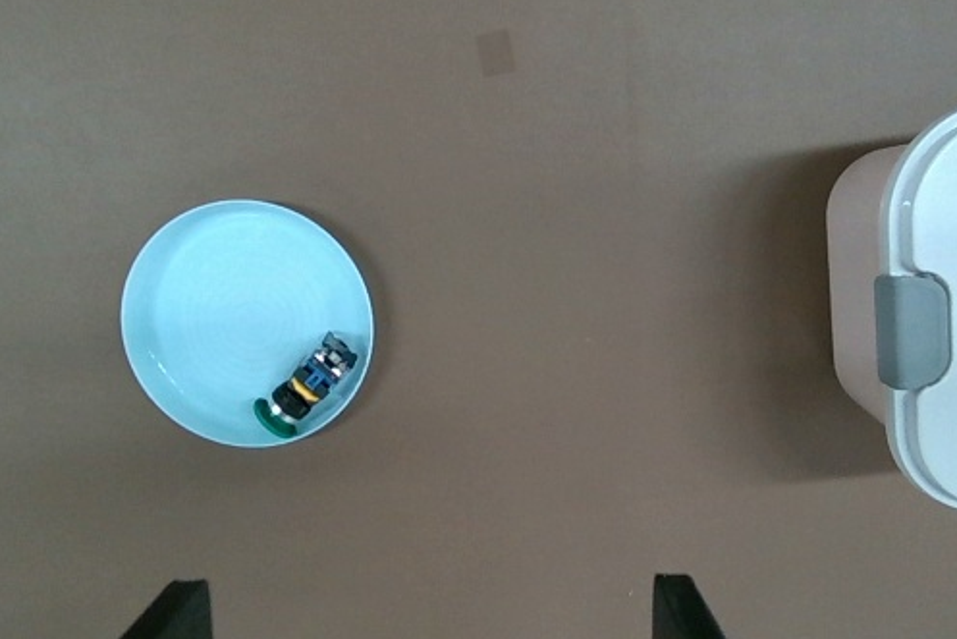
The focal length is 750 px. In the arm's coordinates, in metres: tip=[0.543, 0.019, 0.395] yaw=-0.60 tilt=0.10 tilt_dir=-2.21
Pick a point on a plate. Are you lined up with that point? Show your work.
Plate: at (236, 290)
Where the gripper would land: (472, 289)
Error right in the image ≈ -0.177 m
Error up in the image ≈ 0.004 m
Image right, in the arm's axes = (cos(yaw), sin(yaw)) = (cos(-0.60), sin(-0.60)) = (0.825, -0.565)
Image up, in the arm's axes = (-sin(yaw), cos(yaw)) = (0.565, 0.825)
Move = error right × image right + error up × image up = -0.177 × (0.825, -0.565) + 0.004 × (0.565, 0.825) = (-0.144, 0.103) m
Target = tip + move = (0.543, 0.019) + (-0.144, 0.103) = (0.399, 0.122) m
Distance to move = √((-0.144)² + 0.103²) = 0.177 m
Lined up (within 0.02 m)? 0.177 ≥ 0.02, so no
